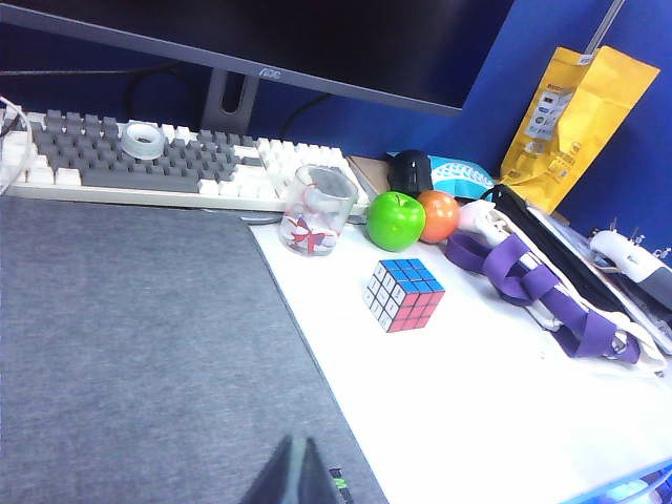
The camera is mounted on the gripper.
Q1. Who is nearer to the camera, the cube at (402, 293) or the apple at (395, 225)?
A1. The cube

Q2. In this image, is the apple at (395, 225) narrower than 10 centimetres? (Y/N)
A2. Y

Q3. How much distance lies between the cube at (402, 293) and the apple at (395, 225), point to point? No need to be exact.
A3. 16 centimetres

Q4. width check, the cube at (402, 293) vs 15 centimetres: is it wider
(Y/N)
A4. N

